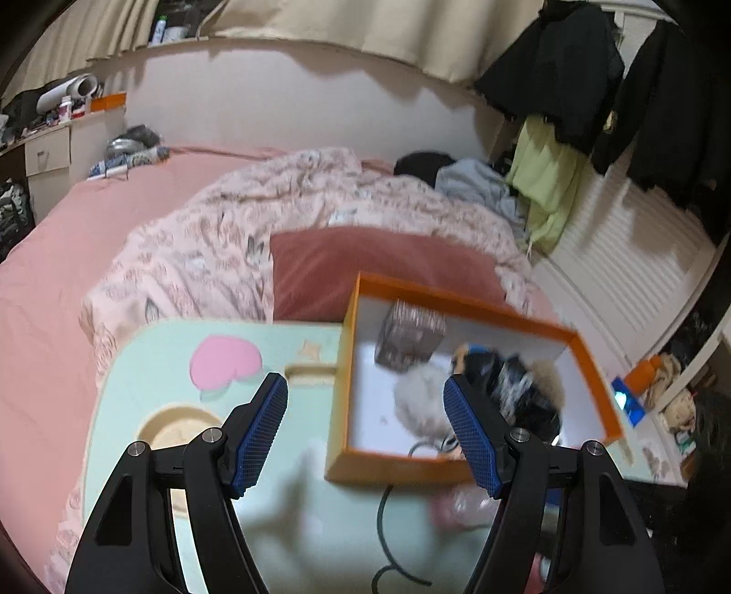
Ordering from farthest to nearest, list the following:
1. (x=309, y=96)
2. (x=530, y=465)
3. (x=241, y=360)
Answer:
(x=309, y=96) → (x=241, y=360) → (x=530, y=465)

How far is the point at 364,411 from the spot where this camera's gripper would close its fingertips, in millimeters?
70

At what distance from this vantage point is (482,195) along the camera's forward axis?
1014 mm

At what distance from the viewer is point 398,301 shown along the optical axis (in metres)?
0.213

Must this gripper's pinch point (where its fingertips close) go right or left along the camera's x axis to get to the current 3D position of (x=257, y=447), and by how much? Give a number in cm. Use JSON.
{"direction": "left", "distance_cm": 3.3}

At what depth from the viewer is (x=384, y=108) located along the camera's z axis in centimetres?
100.5

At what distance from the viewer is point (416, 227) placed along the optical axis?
588 mm

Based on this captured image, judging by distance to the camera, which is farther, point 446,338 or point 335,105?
point 335,105

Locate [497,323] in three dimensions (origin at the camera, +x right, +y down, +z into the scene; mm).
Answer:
(120, 15, 233)

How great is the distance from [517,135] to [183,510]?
1.595m

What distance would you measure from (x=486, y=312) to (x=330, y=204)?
45.9 cm

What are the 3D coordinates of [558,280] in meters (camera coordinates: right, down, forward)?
(0.700, -0.093, 0.831)

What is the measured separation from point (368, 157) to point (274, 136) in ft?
1.421

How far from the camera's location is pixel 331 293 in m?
0.267

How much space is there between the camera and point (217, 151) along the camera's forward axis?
96.5 centimetres

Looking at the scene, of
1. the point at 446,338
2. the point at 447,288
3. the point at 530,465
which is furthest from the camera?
the point at 447,288

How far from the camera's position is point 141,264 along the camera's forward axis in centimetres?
26.0

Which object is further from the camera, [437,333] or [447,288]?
[447,288]

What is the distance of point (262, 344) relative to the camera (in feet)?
0.698

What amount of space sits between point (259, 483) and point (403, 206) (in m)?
0.896

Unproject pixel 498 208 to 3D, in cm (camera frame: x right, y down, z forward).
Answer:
(54.2, -39.5, 99.4)

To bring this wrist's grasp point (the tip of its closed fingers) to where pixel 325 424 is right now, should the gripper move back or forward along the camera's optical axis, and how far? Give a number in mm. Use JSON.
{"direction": "forward", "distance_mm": 47}

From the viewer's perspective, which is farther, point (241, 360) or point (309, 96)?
point (309, 96)

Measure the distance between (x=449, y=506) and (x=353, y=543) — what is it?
7.0cm

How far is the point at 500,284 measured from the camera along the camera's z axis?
387 millimetres

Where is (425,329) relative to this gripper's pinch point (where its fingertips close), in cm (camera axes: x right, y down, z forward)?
(4.4, -1.8, 6.9)

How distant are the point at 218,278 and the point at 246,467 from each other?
1.221 feet
